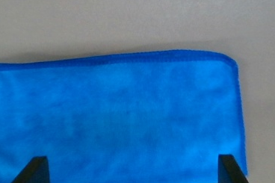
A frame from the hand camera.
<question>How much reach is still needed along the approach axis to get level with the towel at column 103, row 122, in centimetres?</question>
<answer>about 14.6 centimetres</answer>
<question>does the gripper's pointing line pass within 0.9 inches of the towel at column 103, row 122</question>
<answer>no</answer>
